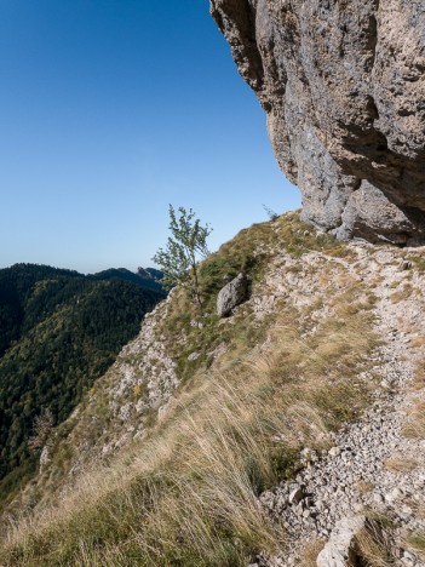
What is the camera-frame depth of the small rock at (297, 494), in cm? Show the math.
Edges: (296, 487), (296, 504)
True size across the view ≈ 25.4 cm
Size in pixels = 504 - 487 = 17 px
Focal length ≈ 300 px
Depth = focal length × true size / size in pixels = 300 × 25.4 / 17 = 448.2 cm
